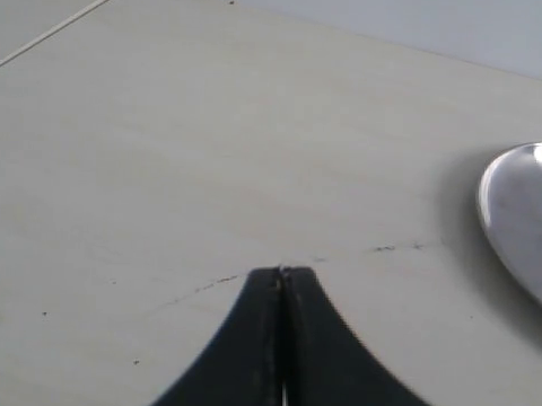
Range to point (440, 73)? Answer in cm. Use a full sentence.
Point (440, 73) lies at roughly 61.1 cm from the camera.

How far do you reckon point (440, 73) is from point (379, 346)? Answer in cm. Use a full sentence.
Measured point to point, point (440, 73) and point (379, 346) are 38.6 cm apart.

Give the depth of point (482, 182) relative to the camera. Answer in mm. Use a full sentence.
The estimated depth of point (482, 182) from the camera is 439 mm.

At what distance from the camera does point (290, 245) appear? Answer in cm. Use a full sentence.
The range from the camera to point (290, 245) is 37.7 cm.

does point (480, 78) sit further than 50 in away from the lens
no

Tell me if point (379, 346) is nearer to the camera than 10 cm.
no

